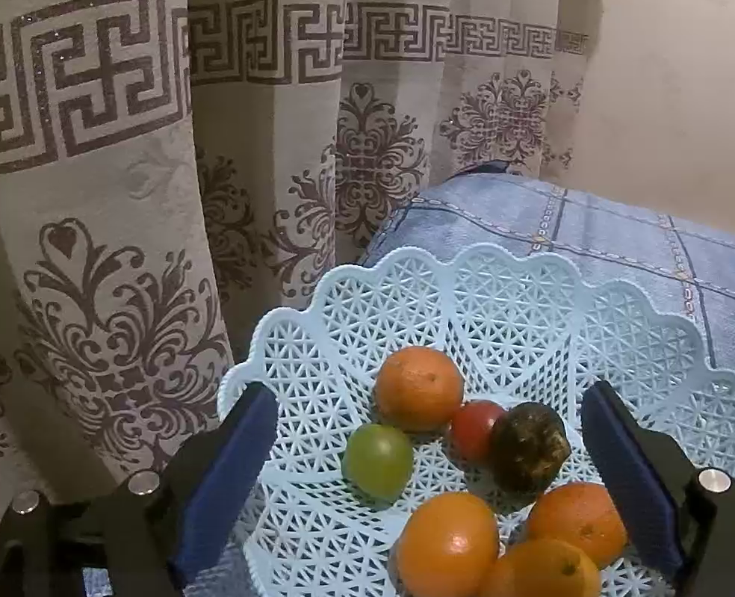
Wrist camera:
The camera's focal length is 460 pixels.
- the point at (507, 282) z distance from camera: 9 inches
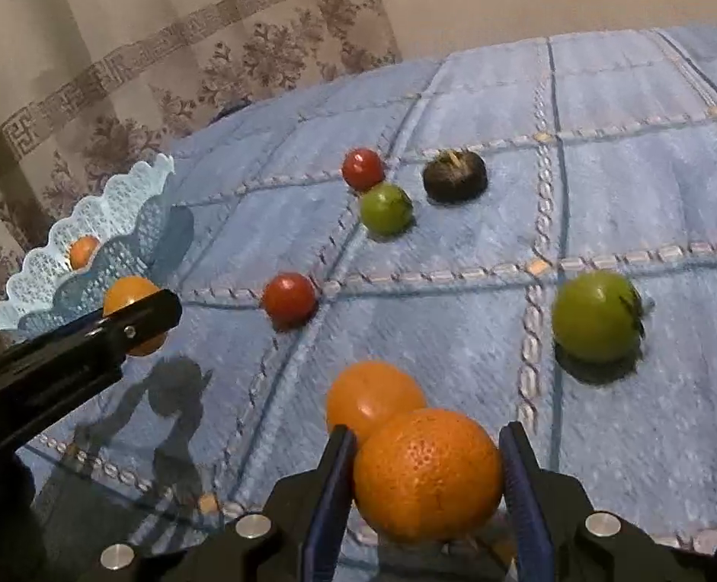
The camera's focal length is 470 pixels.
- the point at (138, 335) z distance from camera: 7 inches
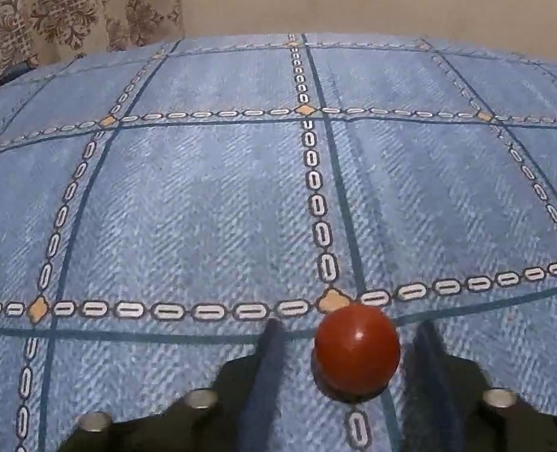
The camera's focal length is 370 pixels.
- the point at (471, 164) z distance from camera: 7 inches
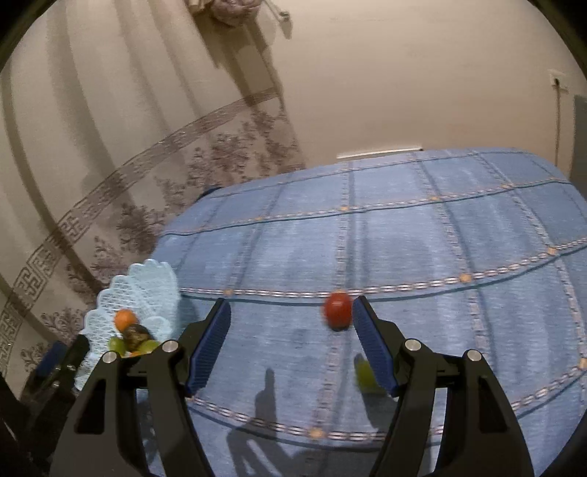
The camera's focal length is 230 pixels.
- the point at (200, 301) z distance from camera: 10 inches
